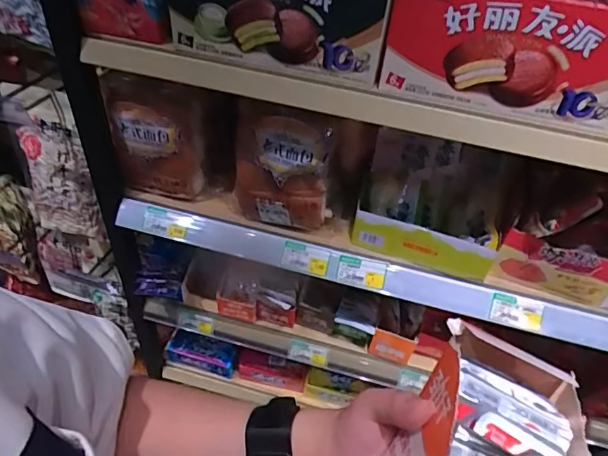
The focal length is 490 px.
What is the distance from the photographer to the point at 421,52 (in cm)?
48.2

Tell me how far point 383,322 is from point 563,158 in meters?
0.42

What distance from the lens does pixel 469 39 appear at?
465 millimetres

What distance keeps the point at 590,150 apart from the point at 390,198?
282 millimetres

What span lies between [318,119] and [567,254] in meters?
0.35

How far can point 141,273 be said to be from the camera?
882mm

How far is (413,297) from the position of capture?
69.2 centimetres

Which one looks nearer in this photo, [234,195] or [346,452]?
[346,452]

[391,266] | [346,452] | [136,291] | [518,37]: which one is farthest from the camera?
[136,291]

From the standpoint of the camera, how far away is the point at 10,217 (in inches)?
48.16

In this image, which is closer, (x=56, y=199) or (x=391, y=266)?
(x=391, y=266)

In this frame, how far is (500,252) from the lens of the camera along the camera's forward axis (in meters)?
0.65

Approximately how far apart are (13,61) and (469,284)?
1.02 m

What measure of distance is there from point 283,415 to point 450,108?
35.2 centimetres

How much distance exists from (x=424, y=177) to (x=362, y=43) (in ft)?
0.88

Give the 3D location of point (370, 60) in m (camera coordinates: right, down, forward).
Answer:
(0.069, -0.174, 0.503)

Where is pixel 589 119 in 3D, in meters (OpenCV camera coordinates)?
(0.289, -0.110, 0.491)

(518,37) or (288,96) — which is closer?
(518,37)

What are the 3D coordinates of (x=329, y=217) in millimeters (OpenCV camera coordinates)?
(39, -17, 738)

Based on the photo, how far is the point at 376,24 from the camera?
1.554 feet

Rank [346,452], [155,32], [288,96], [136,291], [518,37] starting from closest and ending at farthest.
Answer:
1. [346,452]
2. [518,37]
3. [288,96]
4. [155,32]
5. [136,291]

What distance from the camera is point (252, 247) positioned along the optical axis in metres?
0.74

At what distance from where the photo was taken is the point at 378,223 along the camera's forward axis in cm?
67.9
